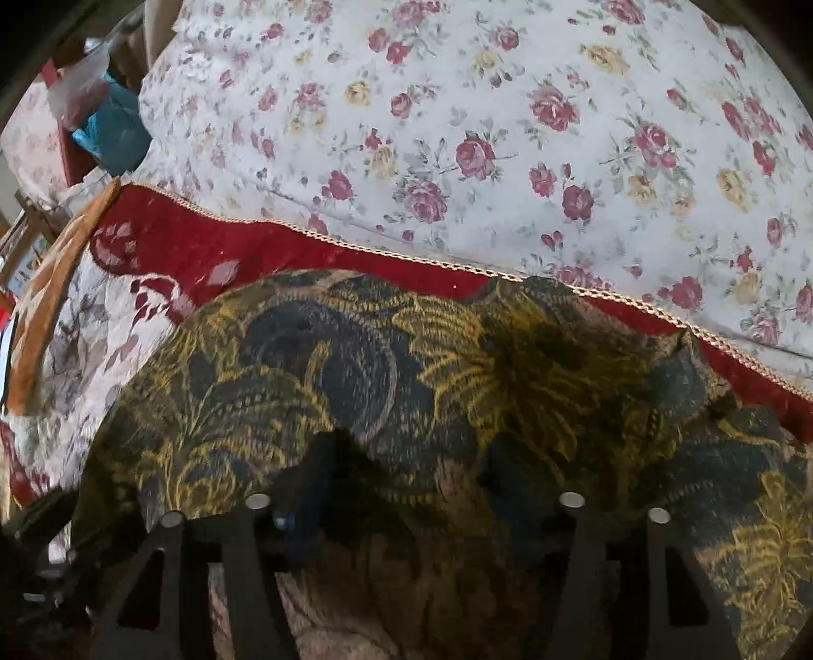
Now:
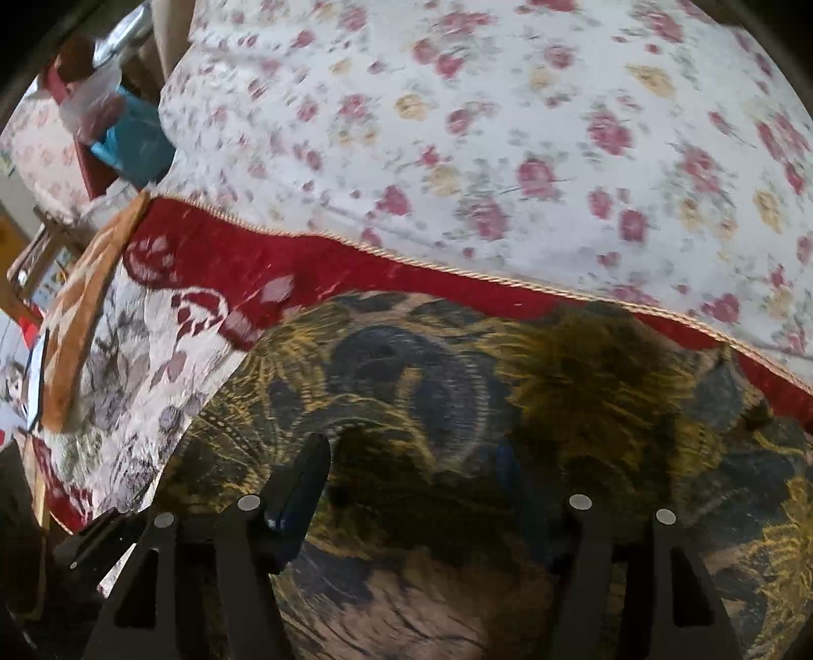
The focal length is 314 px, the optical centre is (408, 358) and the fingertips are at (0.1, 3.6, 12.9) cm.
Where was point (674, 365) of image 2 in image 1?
[622, 348]
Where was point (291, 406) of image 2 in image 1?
[206, 376]
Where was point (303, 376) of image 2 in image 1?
[220, 348]
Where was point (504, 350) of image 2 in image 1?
[420, 325]
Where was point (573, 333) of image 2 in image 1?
[499, 309]
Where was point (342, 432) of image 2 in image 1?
[249, 404]
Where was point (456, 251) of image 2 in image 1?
[396, 234]
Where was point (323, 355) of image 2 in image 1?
[241, 327]
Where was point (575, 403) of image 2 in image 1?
[498, 384]
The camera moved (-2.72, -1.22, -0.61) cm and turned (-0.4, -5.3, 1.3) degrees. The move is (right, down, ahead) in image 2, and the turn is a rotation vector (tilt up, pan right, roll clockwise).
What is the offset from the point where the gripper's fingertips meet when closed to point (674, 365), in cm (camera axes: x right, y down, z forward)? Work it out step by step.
Same point in image 1: (622, 348)
Lens distortion: too large to triangulate
Depth by eye ≈ 12.1 cm
Right of the camera ≈ 14.0 cm
Down from the camera ≈ 0.4 cm
Offset = (right, down, depth) − fingertips = (14.0, 0.4, 12.1) − (0.1, 3.6, 12.9) = (13.9, -3.2, -0.8) cm
Between the fingers? no
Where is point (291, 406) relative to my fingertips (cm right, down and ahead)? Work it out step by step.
Same point in image 1: (206, 376)
Lens distortion: too large to triangulate
Depth by eye ≈ 13.9 cm
Right of the camera ≈ -5.5 cm
Down from the camera ≈ 2.3 cm
Offset = (right, down, depth) − fingertips = (-5.5, 2.3, 13.9) − (0.1, 3.6, 12.9) = (-5.6, -1.3, 1.0) cm
Between the fingers? no
